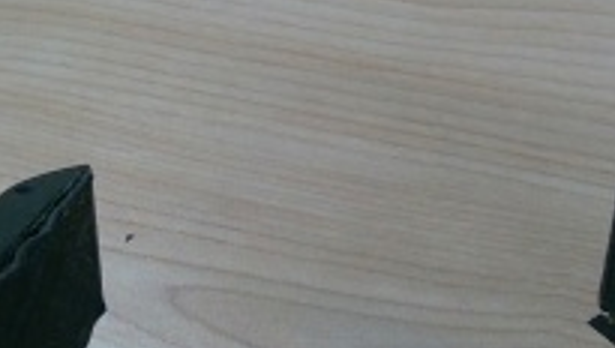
What's the distance to the spot at [553, 40] from the camera position?
A: 30.1 centimetres B: 48.8 centimetres C: 18.5 centimetres D: 79.1 centimetres
C
Can you tell how far the spot at [589, 25] is from the camera?
A: 28.5 centimetres B: 18.8 centimetres
B
What's the distance to the spot at [271, 292] from the camera position?
A: 14.5 centimetres B: 4.0 centimetres C: 7.7 centimetres
A
From the spot at [271, 292], how far is the spot at [271, 97]?
A: 19.0 centimetres B: 5.7 centimetres C: 8.5 centimetres D: 12.7 centimetres
B
Looking at this photo, what's the depth of the spot at [271, 97]?
A: 17.7 centimetres B: 34.2 centimetres C: 65.9 centimetres
A
What's the distance to the spot at [313, 253] from the camera position?
A: 8.1 centimetres B: 15.0 centimetres C: 52.2 centimetres D: 28.0 centimetres
B
Does the spot at [499, 67] lie farther from the camera than the spot at [598, 226]?
A: No B: Yes
B
